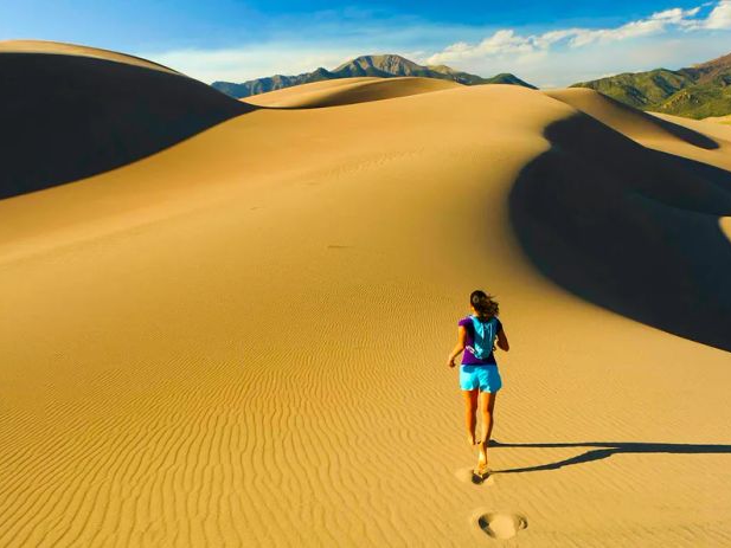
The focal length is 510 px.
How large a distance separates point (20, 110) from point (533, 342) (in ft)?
109

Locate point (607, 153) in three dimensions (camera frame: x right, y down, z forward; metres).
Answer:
(15.10, -7.55, 31.50)

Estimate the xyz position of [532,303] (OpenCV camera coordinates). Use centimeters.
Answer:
(388, 69, 1173)

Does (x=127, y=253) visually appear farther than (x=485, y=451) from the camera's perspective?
Yes

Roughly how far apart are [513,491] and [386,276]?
7476mm

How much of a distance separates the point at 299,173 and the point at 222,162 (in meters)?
7.68

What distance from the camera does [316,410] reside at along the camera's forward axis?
7099 mm

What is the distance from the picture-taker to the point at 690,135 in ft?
203

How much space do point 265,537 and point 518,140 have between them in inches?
934

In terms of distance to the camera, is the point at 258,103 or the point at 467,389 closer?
the point at 467,389

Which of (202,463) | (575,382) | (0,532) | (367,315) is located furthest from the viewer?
(367,315)

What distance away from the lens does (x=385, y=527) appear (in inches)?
185

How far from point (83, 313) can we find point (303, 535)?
25.3ft

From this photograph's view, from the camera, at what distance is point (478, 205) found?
54.7 ft

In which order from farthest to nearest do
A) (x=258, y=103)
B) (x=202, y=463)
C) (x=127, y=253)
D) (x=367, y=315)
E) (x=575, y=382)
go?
(x=258, y=103), (x=127, y=253), (x=367, y=315), (x=575, y=382), (x=202, y=463)

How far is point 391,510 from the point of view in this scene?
493 centimetres

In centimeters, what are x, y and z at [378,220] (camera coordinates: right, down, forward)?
(39, -158, 1509)

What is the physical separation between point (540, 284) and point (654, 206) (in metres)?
12.6

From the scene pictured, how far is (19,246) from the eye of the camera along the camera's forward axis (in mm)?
17271

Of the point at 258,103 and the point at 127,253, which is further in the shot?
the point at 258,103

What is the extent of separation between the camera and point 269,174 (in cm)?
2335

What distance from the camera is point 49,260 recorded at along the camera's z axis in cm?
1385

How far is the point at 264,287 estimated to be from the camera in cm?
1136
